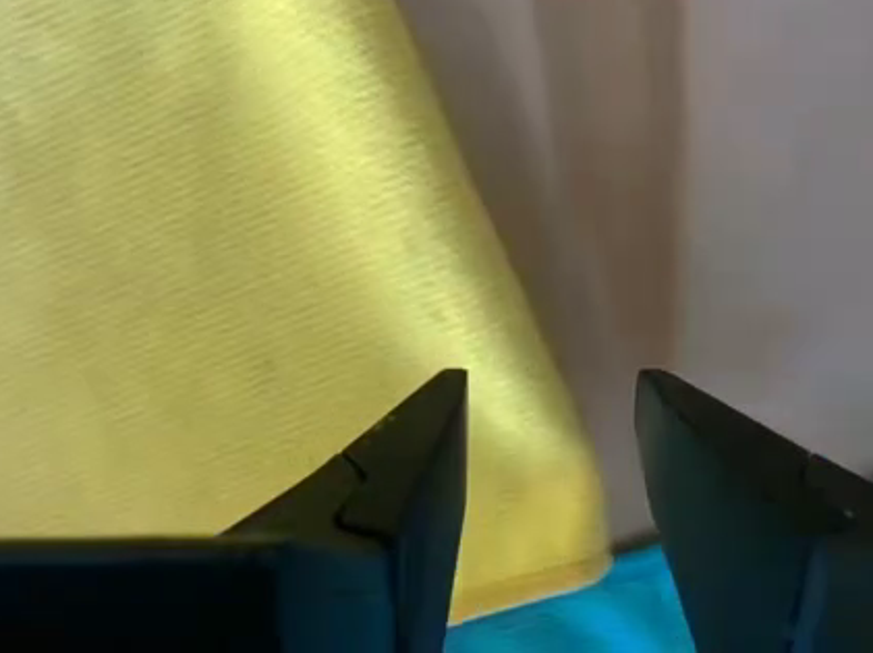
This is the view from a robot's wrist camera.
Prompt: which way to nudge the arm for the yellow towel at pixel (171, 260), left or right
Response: left

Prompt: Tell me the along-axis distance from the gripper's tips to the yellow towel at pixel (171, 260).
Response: around 0.038 m

